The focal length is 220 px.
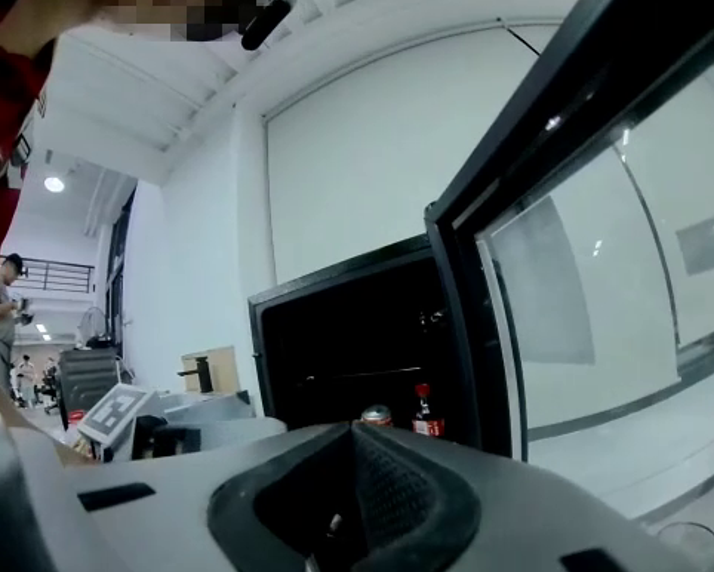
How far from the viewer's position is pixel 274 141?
139.7cm

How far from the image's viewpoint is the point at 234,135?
1.257m

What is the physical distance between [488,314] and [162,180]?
9.365 feet

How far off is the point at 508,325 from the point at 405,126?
1188mm

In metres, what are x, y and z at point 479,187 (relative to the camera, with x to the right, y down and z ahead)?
(0.089, -0.074, 0.148)

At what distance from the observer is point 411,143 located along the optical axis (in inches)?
38.62

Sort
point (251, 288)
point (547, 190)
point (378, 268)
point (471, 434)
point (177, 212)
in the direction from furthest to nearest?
point (177, 212), point (251, 288), point (378, 268), point (471, 434), point (547, 190)

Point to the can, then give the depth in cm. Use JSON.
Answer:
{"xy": [378, 417], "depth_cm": 38.3}

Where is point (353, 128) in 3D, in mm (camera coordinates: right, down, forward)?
(-17, -884, 1131)

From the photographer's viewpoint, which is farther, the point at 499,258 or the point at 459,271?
the point at 459,271

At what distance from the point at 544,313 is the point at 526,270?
3.5 centimetres

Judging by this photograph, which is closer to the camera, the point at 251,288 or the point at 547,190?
the point at 547,190

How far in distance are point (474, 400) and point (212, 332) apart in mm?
1246

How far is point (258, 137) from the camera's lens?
4.544 feet

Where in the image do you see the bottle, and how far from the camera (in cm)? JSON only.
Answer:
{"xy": [424, 414], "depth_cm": 36.0}

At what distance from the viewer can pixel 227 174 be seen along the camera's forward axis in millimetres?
1207

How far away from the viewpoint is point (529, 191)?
4.78 inches

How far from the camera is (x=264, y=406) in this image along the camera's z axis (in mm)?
359

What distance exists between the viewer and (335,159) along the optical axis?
3.754 ft
